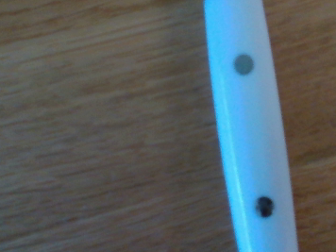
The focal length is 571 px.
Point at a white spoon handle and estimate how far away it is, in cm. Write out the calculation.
Pixel: (251, 159)
Opposite edges: (220, 147), (283, 138)
Span in pixels = sqrt((283 - 220)^2 + (147 - 138)^2) = 64 px
Physical span: about 1.5 cm
Depth = focal length * physical span / span in pixels = 571 * 1.5 / 64 = 13.4 cm
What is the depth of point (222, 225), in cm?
14.8
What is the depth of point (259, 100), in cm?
13.9
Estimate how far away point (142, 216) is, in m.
0.149
